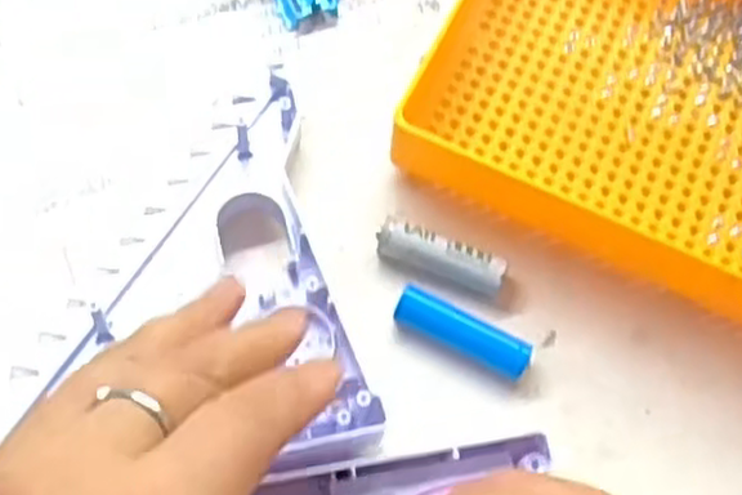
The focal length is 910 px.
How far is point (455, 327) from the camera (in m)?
0.322
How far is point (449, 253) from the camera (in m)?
0.333
